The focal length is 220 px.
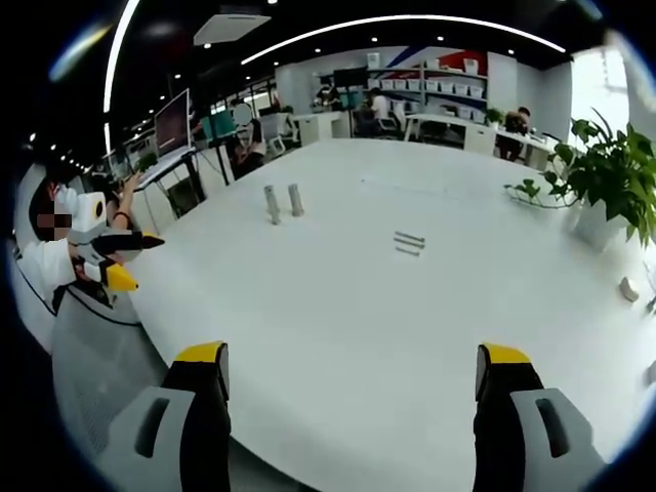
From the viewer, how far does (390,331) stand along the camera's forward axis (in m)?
0.228

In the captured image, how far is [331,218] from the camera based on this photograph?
425 mm

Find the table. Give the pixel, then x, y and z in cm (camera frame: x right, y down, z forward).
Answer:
(338,308), at (-0.4, 7.0, 26.1)

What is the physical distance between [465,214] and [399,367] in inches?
13.65

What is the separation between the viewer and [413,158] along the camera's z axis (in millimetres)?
719

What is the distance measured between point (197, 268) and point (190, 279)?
3.0 centimetres

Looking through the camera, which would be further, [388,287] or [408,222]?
[408,222]

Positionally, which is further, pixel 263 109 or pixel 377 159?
pixel 263 109

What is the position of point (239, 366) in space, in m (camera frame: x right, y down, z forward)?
(-0.117, 0.131, 0.203)

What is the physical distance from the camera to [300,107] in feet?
15.850

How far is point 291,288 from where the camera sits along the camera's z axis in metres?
0.292

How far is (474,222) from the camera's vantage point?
1.230 feet

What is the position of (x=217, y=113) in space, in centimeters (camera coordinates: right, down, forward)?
(-107.7, -119.9, 138.0)

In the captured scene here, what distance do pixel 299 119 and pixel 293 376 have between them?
12.333ft

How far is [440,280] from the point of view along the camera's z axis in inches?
10.87

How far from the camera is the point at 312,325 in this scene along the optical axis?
244 mm

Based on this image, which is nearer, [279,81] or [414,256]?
[414,256]

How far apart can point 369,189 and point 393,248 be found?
0.237 metres
